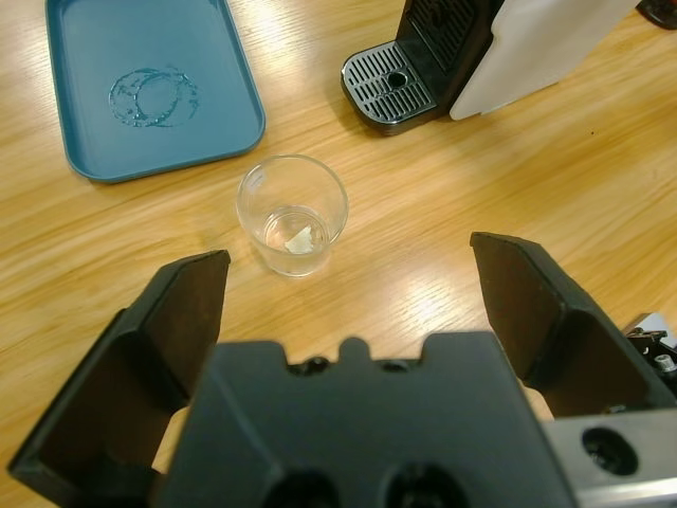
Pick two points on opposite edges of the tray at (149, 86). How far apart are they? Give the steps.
True span ≈ 17.2 cm
Opposite edges: (57, 95), (246, 63)
Apparent span = √((246 - 57)² + (95 - 63)²) = 192 px
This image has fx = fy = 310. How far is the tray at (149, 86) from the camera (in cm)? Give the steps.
Depth = focal length × true span / apparent span = 310 × 17.2 / 192 = 27.8 cm
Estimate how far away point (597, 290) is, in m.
0.320
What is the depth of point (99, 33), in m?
0.296
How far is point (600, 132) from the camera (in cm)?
36.5
